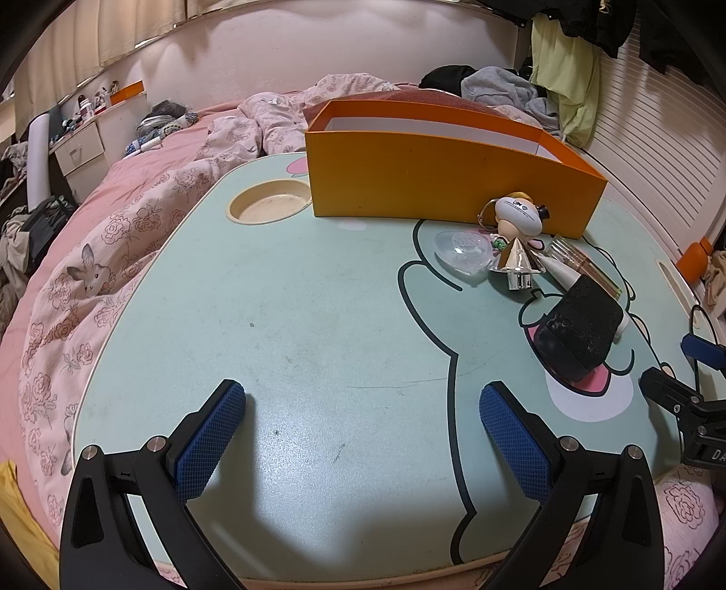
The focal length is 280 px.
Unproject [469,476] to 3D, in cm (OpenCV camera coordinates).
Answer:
(4.4, 6.9, 9.1)

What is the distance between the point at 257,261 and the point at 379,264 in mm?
78

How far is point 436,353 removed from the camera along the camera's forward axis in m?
0.129

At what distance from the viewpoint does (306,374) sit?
123 mm

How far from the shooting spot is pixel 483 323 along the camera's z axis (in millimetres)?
140

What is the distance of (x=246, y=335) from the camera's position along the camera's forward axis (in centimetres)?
13.6

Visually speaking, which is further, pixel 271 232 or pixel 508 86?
pixel 508 86

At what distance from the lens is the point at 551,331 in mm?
110

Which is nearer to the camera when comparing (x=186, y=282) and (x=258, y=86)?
(x=186, y=282)

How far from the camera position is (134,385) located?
0.112 m

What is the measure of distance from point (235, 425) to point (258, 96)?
94.5 cm

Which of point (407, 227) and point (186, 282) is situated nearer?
point (186, 282)

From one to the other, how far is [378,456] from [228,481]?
0.208ft

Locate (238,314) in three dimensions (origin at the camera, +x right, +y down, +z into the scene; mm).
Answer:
(-68, 6, 144)

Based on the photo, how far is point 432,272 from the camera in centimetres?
16.4

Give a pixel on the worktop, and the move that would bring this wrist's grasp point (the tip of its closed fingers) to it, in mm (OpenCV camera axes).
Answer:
(317,318), offset (-22, -28, 12)

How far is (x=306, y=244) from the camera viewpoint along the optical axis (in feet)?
0.594

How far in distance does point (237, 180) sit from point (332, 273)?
0.188 m
